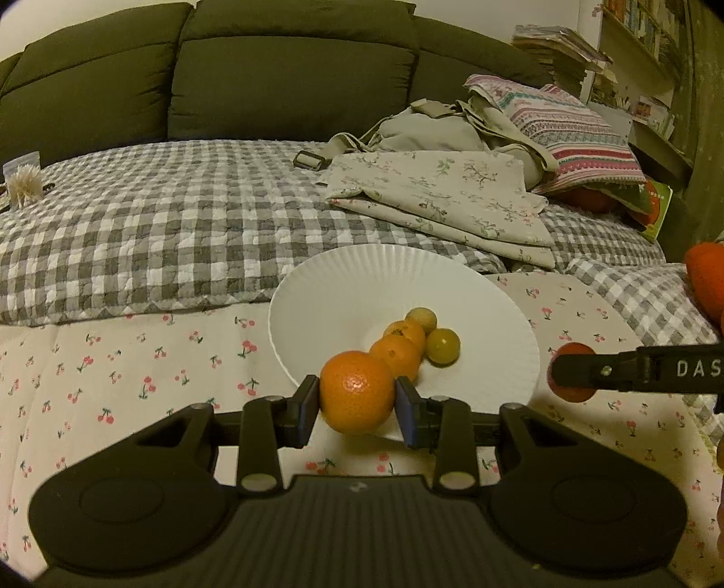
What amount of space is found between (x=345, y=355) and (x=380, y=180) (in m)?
0.33

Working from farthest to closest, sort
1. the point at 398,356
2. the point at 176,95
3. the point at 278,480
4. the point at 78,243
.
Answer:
the point at 176,95 → the point at 78,243 → the point at 398,356 → the point at 278,480

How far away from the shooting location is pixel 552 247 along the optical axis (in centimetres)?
41.2

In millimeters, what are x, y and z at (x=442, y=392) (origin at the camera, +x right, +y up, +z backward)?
(62, -64, -235)

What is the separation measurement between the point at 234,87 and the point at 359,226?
54.5cm

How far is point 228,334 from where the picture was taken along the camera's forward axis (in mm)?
260

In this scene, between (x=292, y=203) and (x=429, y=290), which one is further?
(x=292, y=203)

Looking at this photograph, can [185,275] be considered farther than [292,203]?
No

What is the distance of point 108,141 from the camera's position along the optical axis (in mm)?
544

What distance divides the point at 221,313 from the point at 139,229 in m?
0.12

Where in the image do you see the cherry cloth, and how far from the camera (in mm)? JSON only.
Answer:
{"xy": [113, 362], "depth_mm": 220}

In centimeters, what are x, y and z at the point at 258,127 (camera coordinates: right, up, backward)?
(-21.6, 38.5, -64.1)

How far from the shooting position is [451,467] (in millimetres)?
67

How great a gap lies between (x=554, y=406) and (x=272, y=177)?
0.42 m

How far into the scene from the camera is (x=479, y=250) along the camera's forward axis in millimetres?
374

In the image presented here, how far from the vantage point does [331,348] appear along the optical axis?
247mm

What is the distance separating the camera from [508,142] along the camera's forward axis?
0.51 meters

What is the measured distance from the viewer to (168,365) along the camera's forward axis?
22.9cm
